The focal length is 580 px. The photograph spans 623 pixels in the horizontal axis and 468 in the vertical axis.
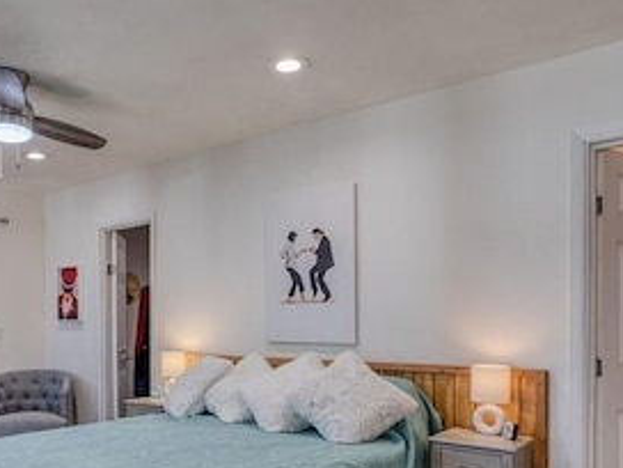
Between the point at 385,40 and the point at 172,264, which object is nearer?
the point at 385,40

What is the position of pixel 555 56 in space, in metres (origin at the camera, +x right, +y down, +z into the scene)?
(1.13, -0.82, 3.27)

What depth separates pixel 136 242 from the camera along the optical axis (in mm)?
6403

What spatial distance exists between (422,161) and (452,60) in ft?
1.92

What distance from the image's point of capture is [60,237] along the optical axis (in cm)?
534

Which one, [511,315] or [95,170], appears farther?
[95,170]

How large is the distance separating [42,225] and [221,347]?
2.54m

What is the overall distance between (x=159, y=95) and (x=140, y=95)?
0.10m

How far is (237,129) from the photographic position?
13.3 ft

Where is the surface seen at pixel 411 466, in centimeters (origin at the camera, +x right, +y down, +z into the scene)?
(45, 111, 274)

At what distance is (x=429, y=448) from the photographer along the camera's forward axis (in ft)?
9.67

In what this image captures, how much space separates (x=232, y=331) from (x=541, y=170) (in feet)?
7.11

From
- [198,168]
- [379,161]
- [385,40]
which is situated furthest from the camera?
[198,168]

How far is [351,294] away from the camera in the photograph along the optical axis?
3.68m

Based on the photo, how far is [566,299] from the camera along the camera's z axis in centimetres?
311

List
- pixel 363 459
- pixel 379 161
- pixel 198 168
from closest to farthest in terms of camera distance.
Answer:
1. pixel 363 459
2. pixel 379 161
3. pixel 198 168

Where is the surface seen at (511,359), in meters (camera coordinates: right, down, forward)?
(1.00, 0.68, 3.20)

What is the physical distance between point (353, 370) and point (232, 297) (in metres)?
1.40

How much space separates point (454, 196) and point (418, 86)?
634 millimetres

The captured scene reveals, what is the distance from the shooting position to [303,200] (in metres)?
3.93

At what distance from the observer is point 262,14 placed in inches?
102

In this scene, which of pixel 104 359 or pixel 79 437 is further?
pixel 104 359

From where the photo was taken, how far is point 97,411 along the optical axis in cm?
477
